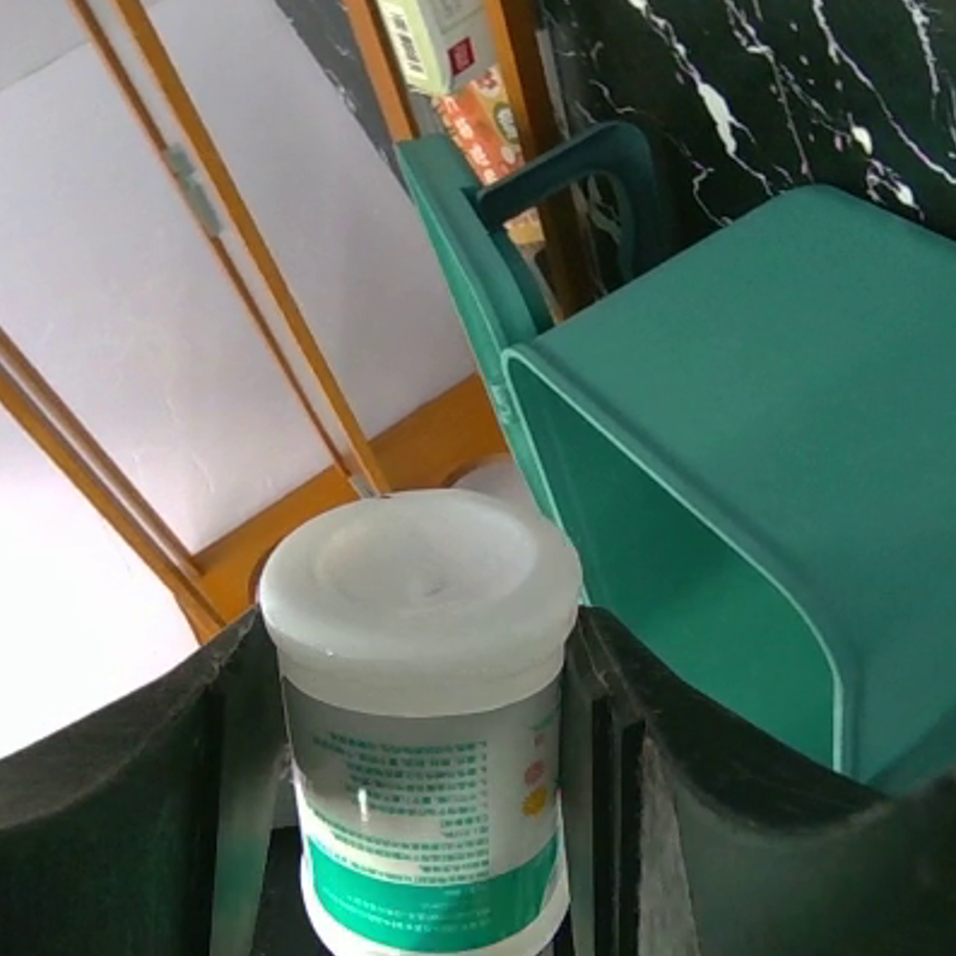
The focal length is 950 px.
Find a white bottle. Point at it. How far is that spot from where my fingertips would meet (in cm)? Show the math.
Where the fingertips would meet: pixel (426, 624), depth ≈ 14.9 cm
White bottle: pixel (420, 610), depth ≈ 12.3 cm
Ahead = object depth - fingertip depth = 12.3 - 14.9 = -2.6 cm
Right of the fingertips ≈ 0.1 cm
Down from the fingertips ≈ -0.5 cm
Total distance = sqrt(ahead^2 + right^2 + down^2) = sqrt((-2.6)^2 + 0.1^2 + (-0.5)^2) = 2.6 cm
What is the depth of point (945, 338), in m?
0.253
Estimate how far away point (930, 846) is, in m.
0.041
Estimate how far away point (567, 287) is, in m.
0.503
